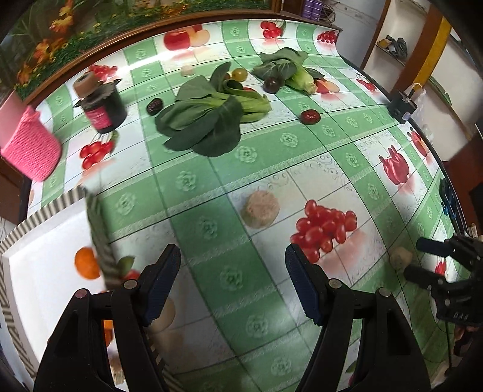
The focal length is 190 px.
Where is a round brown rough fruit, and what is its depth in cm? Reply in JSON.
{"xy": [260, 211], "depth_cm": 14.9}
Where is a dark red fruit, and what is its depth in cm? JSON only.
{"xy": [309, 117], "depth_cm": 20.7}
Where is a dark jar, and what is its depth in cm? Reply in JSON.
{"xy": [101, 104], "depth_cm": 16.7}
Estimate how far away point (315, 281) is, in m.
0.07
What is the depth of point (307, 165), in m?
0.19
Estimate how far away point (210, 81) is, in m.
0.23
